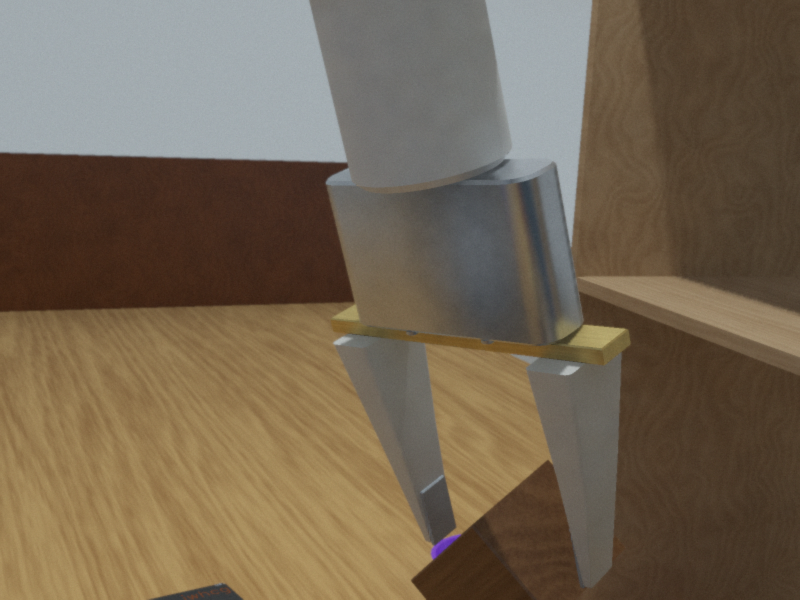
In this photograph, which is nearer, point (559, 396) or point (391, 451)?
point (559, 396)

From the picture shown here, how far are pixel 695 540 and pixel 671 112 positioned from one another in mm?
252

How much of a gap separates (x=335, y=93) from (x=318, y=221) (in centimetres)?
138.2

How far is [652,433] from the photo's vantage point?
63.0cm

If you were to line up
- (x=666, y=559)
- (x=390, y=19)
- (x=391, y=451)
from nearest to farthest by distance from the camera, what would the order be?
(x=390, y=19) → (x=391, y=451) → (x=666, y=559)

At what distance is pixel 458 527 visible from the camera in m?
0.87

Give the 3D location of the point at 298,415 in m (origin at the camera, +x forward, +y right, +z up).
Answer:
(1.146, -0.105, -0.119)

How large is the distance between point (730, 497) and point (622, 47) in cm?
27.3

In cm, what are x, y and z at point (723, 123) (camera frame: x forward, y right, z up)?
(60.7, 17.7, 9.7)

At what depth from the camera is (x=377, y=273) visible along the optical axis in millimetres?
392

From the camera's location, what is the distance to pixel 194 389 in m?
1.22

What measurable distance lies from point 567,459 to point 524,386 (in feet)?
3.13

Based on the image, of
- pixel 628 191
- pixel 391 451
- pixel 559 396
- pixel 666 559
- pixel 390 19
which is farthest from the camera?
pixel 666 559

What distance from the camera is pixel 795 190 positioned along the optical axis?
24.84 inches

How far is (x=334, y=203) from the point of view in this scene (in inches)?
15.47

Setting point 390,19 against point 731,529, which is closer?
point 390,19

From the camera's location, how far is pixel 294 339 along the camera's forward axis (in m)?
1.49

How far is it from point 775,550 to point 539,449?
41.3cm

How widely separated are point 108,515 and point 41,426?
24.3 centimetres

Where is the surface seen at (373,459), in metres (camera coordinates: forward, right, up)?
(1.021, -0.024, -0.147)

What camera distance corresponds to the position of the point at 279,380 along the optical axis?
127.9 centimetres

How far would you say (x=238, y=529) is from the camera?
842 millimetres
